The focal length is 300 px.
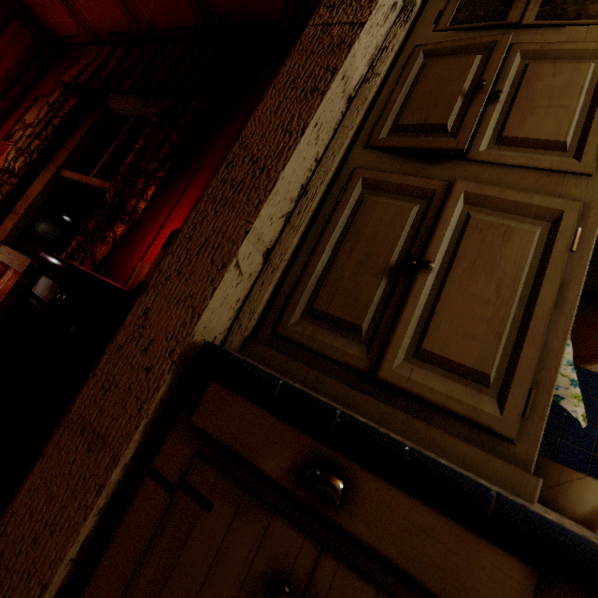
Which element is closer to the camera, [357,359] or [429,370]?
[429,370]

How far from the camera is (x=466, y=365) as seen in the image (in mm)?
664

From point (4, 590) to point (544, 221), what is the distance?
1467 millimetres

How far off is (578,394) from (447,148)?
2.46 feet

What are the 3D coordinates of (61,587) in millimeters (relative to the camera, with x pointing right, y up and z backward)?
(-497, -603, -625)

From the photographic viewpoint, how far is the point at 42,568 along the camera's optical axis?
62 centimetres

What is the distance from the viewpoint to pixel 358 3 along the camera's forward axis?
99 centimetres

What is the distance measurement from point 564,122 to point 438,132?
312 mm

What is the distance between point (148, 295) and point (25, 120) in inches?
149

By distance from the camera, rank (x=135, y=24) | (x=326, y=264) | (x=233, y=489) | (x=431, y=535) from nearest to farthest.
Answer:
(x=431, y=535), (x=233, y=489), (x=326, y=264), (x=135, y=24)

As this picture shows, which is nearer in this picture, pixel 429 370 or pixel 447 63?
pixel 429 370

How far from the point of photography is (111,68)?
2379mm

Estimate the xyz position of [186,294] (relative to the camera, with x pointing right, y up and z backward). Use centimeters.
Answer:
(-29, 1, -76)

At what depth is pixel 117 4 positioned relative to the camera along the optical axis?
2.57 metres

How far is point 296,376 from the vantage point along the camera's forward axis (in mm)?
770

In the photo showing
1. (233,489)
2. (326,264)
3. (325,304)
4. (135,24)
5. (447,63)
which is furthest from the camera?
(135,24)

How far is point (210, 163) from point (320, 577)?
6.88 ft

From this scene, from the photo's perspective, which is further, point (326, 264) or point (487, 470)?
point (326, 264)

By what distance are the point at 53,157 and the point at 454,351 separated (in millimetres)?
3333

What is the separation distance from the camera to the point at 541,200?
0.75 metres

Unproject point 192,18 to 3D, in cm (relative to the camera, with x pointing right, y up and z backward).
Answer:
(-84, 222, -237)

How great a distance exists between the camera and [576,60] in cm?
88

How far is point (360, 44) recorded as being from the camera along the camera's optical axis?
3.12ft
